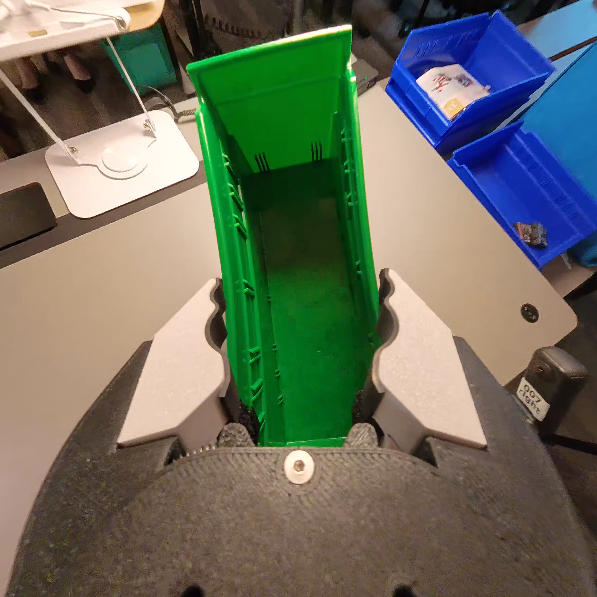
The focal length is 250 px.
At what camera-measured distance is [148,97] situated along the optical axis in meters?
1.540

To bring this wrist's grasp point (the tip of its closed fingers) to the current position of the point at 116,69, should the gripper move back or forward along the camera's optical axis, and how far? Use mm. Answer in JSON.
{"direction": "forward", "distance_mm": 1433}

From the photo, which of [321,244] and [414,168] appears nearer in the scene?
[321,244]

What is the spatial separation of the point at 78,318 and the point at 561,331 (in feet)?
2.605

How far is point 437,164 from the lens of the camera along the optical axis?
516mm

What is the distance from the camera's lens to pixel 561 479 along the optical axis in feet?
3.719

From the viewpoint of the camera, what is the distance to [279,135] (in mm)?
222

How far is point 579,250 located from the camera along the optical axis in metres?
0.600

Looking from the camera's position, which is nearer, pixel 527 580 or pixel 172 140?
pixel 527 580

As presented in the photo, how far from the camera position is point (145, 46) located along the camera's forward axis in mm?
1378

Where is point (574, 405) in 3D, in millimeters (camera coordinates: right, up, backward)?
(1380, -534, -1251)

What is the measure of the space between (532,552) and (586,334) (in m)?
2.046

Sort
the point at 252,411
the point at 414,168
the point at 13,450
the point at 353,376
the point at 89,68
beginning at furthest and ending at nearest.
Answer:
the point at 89,68
the point at 414,168
the point at 13,450
the point at 353,376
the point at 252,411

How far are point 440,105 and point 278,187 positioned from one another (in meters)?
0.607

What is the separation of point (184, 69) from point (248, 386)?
2.271m

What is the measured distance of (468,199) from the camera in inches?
19.62

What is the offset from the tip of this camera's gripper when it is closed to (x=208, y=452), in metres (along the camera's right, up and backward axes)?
(-0.019, -0.049, 0.099)

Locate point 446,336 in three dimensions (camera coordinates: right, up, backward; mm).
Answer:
(52, -13, -87)

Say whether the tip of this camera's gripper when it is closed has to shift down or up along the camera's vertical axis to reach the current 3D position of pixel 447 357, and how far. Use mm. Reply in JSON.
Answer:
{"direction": "down", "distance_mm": 35}

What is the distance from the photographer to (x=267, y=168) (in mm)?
253

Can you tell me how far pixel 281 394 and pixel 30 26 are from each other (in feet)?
1.701

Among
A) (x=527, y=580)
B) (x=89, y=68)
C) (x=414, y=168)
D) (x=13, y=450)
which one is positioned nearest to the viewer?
(x=527, y=580)

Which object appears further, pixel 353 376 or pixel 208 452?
pixel 353 376

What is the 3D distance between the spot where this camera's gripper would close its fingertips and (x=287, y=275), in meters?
0.086

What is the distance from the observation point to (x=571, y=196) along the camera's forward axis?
540 millimetres

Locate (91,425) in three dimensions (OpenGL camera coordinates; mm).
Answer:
(-51, -31, -62)

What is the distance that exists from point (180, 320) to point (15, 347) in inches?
17.65
